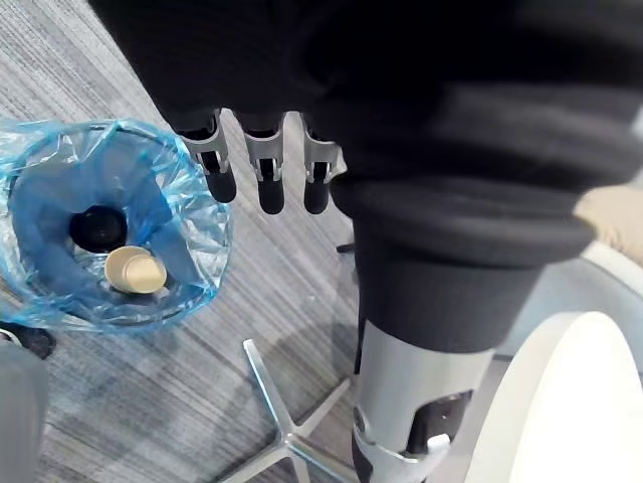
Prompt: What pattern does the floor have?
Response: Fine grey streaks

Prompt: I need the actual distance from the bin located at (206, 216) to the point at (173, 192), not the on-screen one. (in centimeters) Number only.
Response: 4.9

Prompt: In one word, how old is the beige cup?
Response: Unknown

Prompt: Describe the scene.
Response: A robot's black and silver hand and wrist reach over a grey floor, seen from above. To the left is a bin lined with a translucent blue plastic bag, holding a beige cup and a dark round item. A metal star-shaped base stands on the floor below, and a white rounded surface is at the right.

